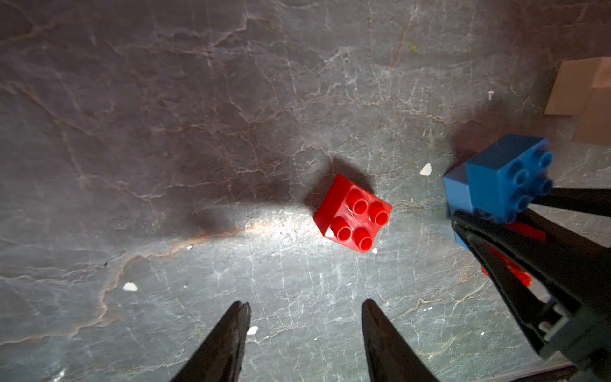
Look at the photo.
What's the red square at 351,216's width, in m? 0.035 metres.
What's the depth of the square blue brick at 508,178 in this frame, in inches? 4.6 inches.
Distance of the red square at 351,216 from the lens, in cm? 11.8 centimetres.
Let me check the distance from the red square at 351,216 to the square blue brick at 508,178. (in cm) 8.7 centimetres.
